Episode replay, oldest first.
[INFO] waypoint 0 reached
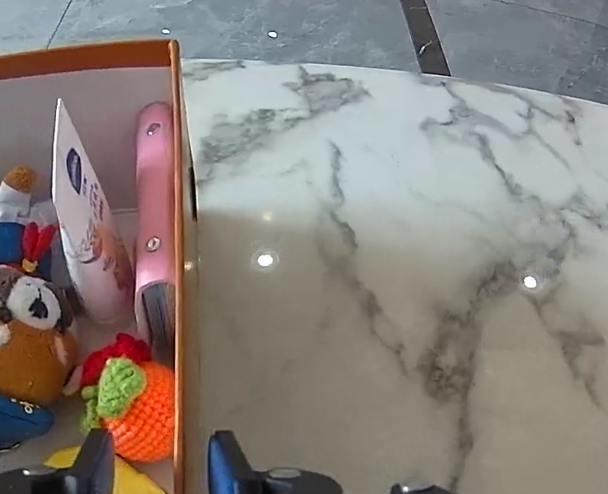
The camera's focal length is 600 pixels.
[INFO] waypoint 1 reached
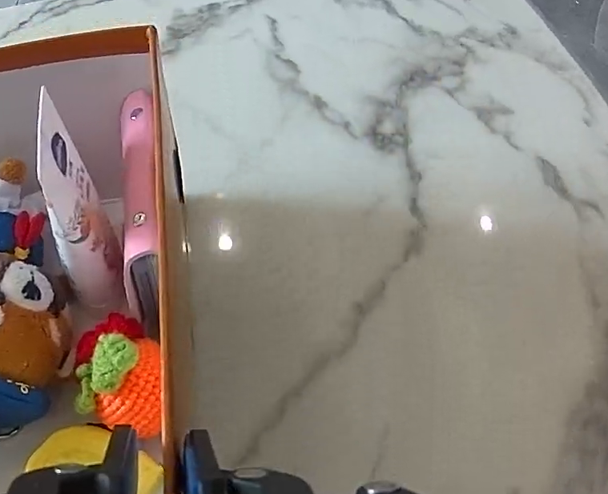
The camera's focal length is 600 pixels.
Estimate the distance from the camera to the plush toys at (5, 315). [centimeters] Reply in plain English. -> The range from the camera to the plush toys at (5, 315) is 21.0 cm.
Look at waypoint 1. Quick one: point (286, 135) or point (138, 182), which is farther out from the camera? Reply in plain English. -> Of point (138, 182) and point (286, 135), the one with the larger depth is point (286, 135).
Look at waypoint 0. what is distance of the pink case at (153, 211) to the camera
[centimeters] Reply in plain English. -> Judging by eye, the pink case at (153, 211) is 22.2 cm from the camera.
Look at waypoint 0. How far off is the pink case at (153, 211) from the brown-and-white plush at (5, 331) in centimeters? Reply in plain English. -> The brown-and-white plush at (5, 331) and the pink case at (153, 211) sit about 7.3 cm from each other.
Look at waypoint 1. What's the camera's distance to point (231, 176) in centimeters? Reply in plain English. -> The distance from the camera to point (231, 176) is 32.9 cm.
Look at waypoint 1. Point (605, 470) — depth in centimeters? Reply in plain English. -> In camera coordinates, point (605, 470) has a depth of 23.9 cm.
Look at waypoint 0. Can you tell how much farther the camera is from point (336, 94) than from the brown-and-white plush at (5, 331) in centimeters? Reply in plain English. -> The depth of point (336, 94) exceeds that of the brown-and-white plush at (5, 331) by 19.1 cm.
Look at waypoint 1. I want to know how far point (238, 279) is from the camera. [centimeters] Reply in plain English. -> The distance from the camera to point (238, 279) is 28.8 cm.
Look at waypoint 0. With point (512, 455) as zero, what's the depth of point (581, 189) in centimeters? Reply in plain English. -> With point (512, 455) set to zero depth, point (581, 189) sits at 11.0 cm.
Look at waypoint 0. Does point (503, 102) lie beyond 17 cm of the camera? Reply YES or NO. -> YES.
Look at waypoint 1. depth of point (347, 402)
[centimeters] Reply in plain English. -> The distance between the camera and point (347, 402) comes out to 25.3 cm.
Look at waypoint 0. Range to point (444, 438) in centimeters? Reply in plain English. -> The distance between the camera and point (444, 438) comes out to 26.2 cm.
